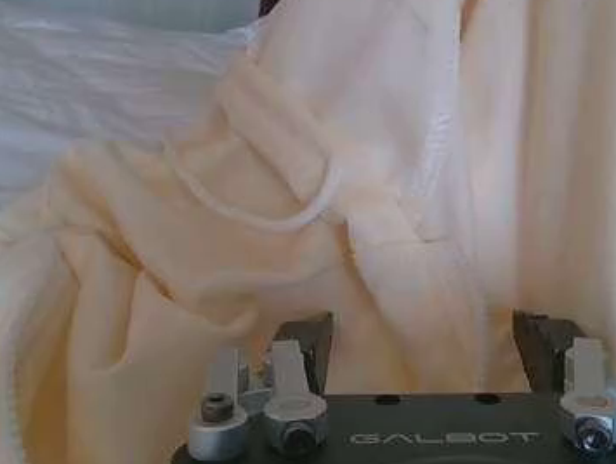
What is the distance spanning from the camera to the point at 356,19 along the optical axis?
0.792 ft

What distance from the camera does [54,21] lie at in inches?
54.02

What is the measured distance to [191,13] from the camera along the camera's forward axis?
12.218 ft

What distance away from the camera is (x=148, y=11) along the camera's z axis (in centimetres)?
360.9
